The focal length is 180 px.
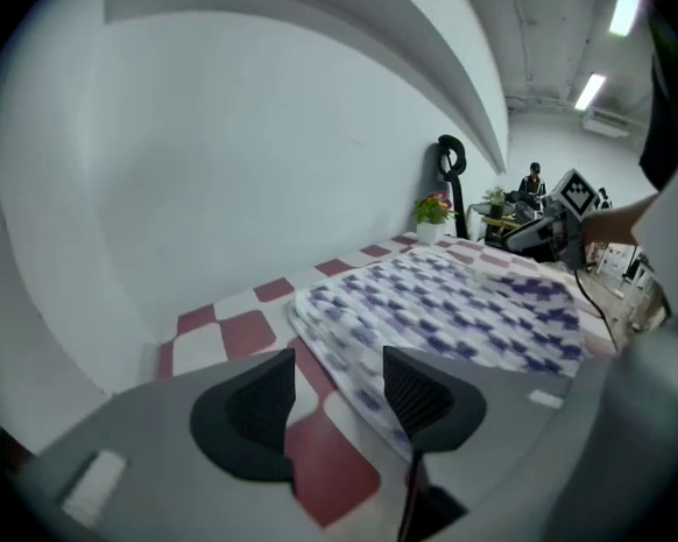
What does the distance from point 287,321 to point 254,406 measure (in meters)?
0.19

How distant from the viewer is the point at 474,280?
311 mm

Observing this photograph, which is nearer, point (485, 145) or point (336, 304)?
point (336, 304)

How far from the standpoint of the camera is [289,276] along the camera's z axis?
35.2 cm

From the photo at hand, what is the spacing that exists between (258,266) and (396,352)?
13.33 inches

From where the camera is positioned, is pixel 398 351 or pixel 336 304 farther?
pixel 336 304

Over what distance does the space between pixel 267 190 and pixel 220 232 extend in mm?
120

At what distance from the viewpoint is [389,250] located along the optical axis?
18.21 inches

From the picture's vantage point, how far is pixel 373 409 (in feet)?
0.42

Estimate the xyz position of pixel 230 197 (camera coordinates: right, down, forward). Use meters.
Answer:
(-0.199, -0.132, 0.275)

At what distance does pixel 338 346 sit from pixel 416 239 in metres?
0.47

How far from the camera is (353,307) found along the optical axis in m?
0.27

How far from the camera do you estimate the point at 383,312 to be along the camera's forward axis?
0.25m

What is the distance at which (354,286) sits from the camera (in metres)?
0.31

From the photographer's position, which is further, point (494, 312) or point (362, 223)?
point (362, 223)

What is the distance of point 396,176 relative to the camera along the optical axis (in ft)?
1.79

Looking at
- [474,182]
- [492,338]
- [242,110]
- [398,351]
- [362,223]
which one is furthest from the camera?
[474,182]

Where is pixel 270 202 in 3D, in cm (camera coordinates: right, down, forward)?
(-13.8, -13.8, 32.7)

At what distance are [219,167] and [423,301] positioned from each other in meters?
0.42

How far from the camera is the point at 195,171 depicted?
0.22 meters

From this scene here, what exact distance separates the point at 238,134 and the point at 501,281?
1.976 feet

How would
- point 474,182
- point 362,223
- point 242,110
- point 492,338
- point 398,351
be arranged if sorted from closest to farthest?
point 398,351, point 492,338, point 242,110, point 362,223, point 474,182

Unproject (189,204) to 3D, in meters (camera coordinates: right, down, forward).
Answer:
(-0.256, -0.110, 0.235)
